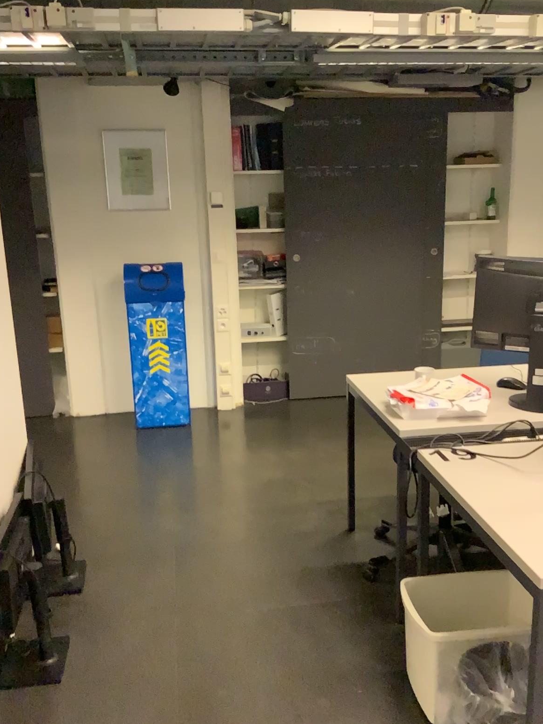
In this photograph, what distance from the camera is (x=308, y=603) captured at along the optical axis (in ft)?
9.16

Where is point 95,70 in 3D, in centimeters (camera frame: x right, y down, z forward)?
(-84, -139, 358)

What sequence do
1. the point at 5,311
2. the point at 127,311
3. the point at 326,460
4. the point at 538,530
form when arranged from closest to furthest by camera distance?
the point at 538,530, the point at 5,311, the point at 326,460, the point at 127,311

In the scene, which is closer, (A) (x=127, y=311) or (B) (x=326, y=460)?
(B) (x=326, y=460)

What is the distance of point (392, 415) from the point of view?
2610mm

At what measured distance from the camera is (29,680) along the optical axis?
2.37 metres

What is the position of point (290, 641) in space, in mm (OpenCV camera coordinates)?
(68, 967, 2550)

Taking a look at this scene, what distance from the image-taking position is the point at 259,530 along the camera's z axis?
3.42 m

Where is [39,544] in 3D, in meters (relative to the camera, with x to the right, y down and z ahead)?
(-0.84, 0.66, 2.71)

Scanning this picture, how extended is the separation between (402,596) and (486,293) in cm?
116

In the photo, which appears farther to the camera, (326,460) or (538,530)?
(326,460)

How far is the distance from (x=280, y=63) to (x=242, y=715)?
8.76 feet

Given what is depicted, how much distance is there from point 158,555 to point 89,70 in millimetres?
2279

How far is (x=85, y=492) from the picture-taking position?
156 inches

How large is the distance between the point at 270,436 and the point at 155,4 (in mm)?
2649

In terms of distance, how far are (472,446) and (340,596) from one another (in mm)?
882

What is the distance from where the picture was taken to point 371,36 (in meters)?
3.10

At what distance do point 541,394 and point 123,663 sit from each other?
1.81 meters

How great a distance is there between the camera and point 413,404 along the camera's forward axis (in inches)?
105

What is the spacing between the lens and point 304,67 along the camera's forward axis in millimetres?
3483

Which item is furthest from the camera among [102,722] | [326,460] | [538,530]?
[326,460]

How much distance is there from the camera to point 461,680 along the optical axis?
1882mm

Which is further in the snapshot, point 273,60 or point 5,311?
point 273,60
